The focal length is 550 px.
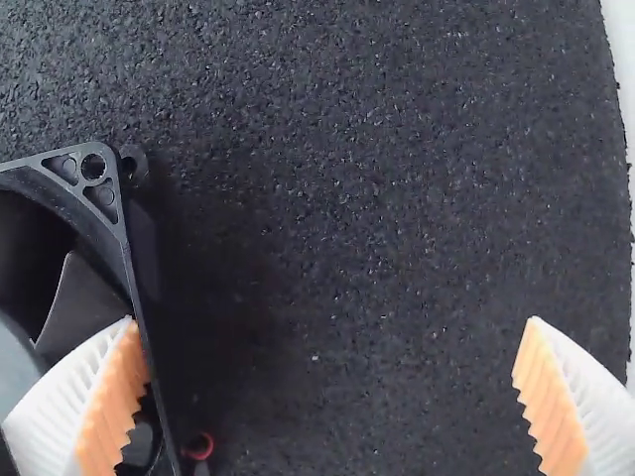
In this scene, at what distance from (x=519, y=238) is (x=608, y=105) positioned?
0.05 meters

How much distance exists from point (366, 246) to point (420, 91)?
0.04 metres

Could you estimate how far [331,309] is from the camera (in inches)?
5.18

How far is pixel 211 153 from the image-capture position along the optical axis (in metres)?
0.12

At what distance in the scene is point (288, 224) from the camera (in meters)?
0.13

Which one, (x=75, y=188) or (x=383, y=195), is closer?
(x=75, y=188)

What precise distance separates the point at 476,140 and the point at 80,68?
10.0cm

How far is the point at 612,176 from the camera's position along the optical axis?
13.5cm

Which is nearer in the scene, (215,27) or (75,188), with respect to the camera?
(75,188)

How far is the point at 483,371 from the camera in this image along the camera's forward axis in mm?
140

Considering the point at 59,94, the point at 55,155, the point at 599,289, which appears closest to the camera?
the point at 55,155

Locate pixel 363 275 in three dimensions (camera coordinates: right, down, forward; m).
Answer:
(0.009, 0.006, 0.131)

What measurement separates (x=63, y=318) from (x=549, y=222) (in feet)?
0.39

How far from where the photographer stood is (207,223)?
125mm

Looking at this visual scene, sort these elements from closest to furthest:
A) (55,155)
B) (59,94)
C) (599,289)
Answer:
(55,155) → (59,94) → (599,289)

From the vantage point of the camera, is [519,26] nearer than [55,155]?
No

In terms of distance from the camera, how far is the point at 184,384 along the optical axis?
0.13 meters

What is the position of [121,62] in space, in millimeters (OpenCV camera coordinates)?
(-49, -45, 115)

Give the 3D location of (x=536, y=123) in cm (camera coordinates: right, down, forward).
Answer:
(5.5, -3.3, 13.0)

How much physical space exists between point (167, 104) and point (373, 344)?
0.252ft

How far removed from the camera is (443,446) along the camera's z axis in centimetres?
14.3

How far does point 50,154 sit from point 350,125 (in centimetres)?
6.9

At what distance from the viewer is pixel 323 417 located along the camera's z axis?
137 mm
